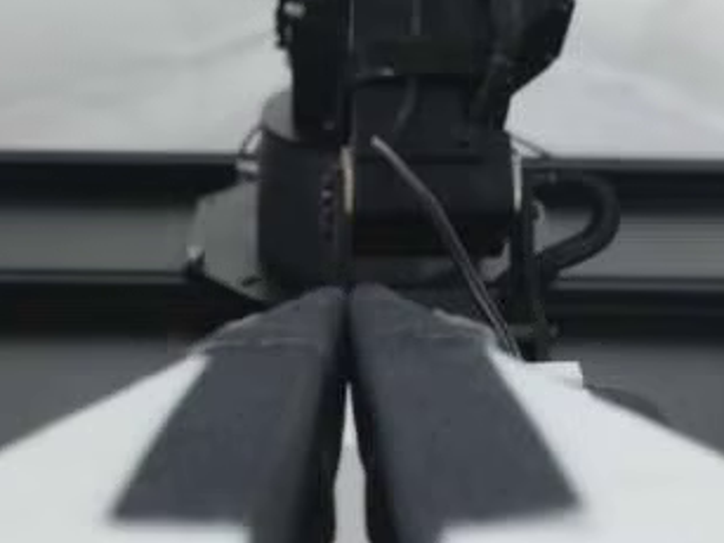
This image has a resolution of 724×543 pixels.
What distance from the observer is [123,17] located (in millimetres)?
911

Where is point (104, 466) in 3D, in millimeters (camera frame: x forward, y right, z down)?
(76, -13, 10)

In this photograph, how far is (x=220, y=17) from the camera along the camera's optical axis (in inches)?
35.90

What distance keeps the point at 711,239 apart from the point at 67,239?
35.5 centimetres

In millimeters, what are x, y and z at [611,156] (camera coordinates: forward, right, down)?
(950, 158, -72)

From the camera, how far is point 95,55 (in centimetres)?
92.1

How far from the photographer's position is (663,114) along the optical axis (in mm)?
938

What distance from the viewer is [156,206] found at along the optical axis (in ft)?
2.845

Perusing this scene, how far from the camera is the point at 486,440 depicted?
80mm

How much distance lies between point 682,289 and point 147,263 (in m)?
0.279

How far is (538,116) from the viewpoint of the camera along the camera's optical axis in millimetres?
946

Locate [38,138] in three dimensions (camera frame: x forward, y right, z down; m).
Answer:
(0.943, -0.202, -0.084)

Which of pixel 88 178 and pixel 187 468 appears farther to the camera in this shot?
pixel 88 178

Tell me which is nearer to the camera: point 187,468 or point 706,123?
point 187,468

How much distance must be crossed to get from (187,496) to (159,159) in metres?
0.835

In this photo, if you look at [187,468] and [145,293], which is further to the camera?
[145,293]

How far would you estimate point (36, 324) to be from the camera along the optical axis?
2.460ft

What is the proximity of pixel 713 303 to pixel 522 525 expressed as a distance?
0.704 meters

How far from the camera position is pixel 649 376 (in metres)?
0.704

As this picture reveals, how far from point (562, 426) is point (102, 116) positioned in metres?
0.880

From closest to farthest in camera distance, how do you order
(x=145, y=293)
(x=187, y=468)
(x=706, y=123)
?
(x=187, y=468) < (x=145, y=293) < (x=706, y=123)

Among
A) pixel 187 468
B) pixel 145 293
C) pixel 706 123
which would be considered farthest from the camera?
pixel 706 123

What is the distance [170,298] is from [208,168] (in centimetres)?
14.7
